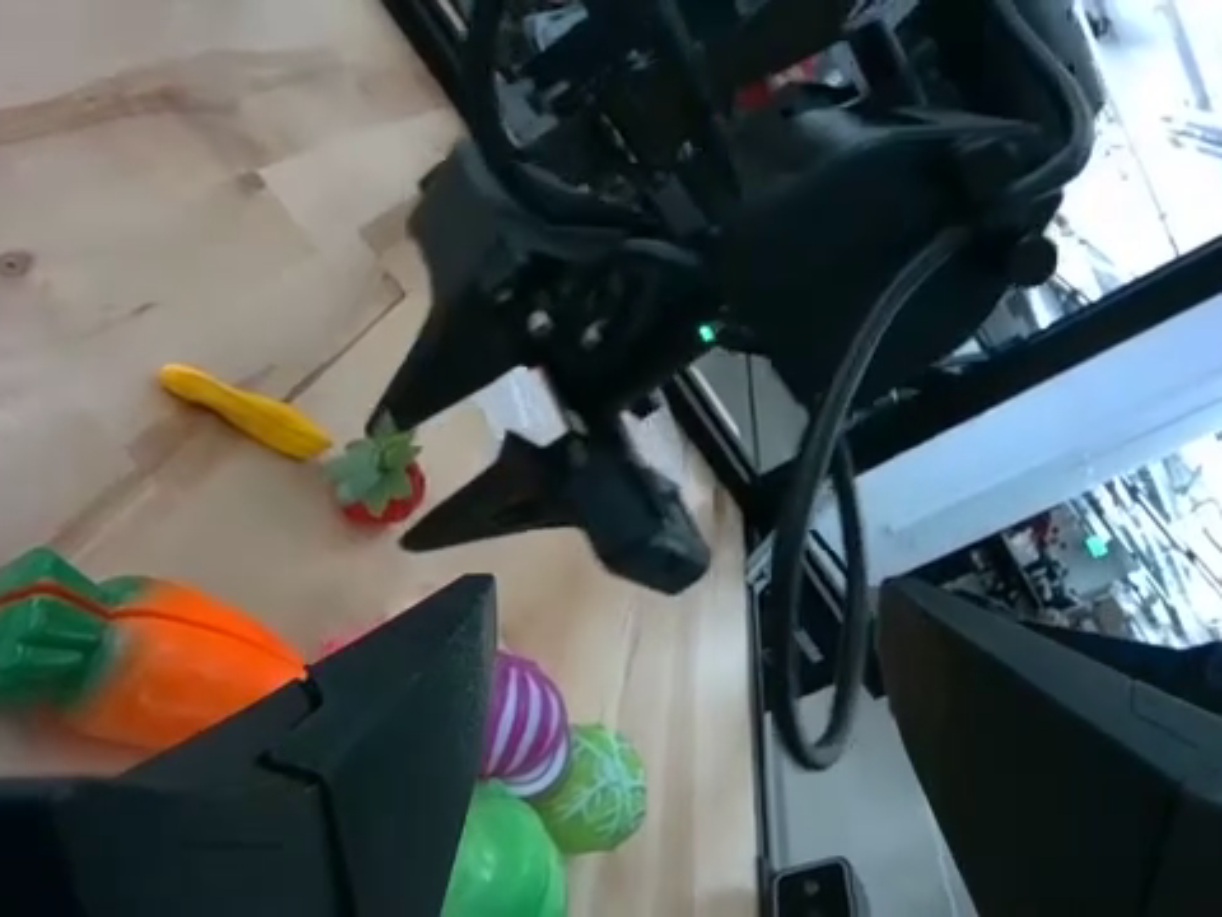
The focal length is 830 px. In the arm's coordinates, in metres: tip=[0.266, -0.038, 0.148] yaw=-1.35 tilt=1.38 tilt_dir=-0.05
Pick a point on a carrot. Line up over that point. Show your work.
Carrot: pixel (128, 645)
Going straight down, the gripper lands: below the picture
Gap right in the picture ~ -0.017 m
Gap up in the picture ~ 0.047 m
Picture right, in the arm's axes = (cos(yaw), sin(yaw)) = (cos(-1.35), sin(-1.35)) = (0.219, -0.976)
Picture up, in the arm's axes = (-sin(yaw), cos(yaw)) = (0.976, 0.219)
Move = gap right * picture right + gap up * picture up = -0.017 * (0.219, -0.976) + 0.047 * (0.976, 0.219) = (0.042, 0.027) m
New position = tip + move = (0.266, -0.038) + (0.042, 0.027) = (0.308, -0.011) m
Length of the move = sqrt(0.042**2 + 0.027**2) = 0.050 m
Lined up before moving (within 0.02 m)? 0.050 >= 0.02, so no
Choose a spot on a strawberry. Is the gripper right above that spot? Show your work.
Strawberry: pixel (378, 480)
Going straight down, the gripper lands: below the picture
Gap right in the picture ~ 0.038 m
Gap up in the picture ~ 0.168 m
Picture right, in the arm's axes = (cos(yaw), sin(yaw)) = (cos(-1.35), sin(-1.35)) = (0.219, -0.976)
Picture up, in the arm's axes = (-sin(yaw), cos(yaw)) = (0.976, 0.219)
Move = gap right * picture right + gap up * picture up = 0.038 * (0.219, -0.976) + 0.168 * (0.976, 0.219) = (0.172, 0.000) m
New position = tip + move = (0.266, -0.038) + (0.172, 0.000) = (0.438, -0.038) m
Length of the move = sqrt(0.172**2 + 0.000**2) = 0.172 m
Lined up (within 0.02 m)? 0.172 >= 0.02, so no
